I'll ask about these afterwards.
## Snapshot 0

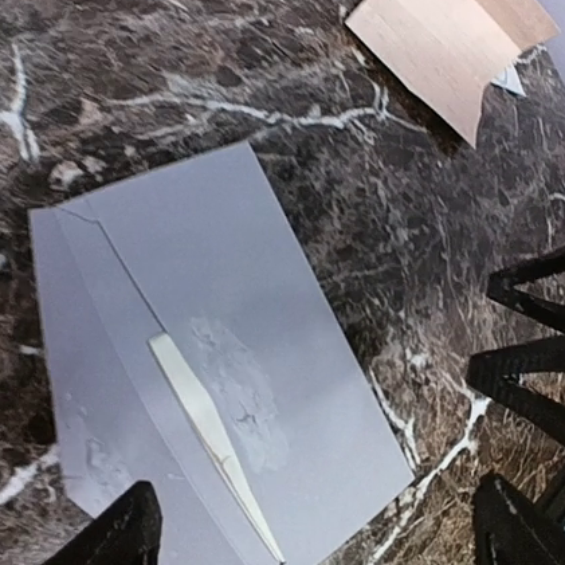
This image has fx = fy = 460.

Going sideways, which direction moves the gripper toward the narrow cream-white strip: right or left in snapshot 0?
left

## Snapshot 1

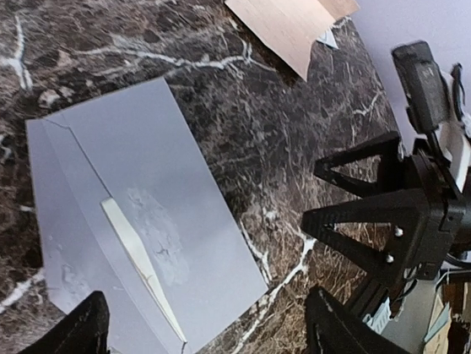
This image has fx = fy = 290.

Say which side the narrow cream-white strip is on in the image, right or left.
left

